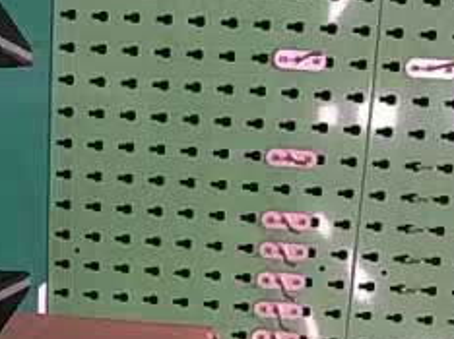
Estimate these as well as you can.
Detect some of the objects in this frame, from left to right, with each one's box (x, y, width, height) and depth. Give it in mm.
- pink pegboard hook: [254, 300, 53, 20]; 680 mm
- pink pegboard hook: [256, 271, 51, 22]; 673 mm
- pink pegboard hook: [258, 242, 52, 20]; 666 mm
- pink pegboard hook: [262, 211, 54, 21]; 659 mm
- pink pegboard hook: [266, 149, 54, 20]; 645 mm
- pink pegboard hook: [274, 48, 56, 24]; 625 mm

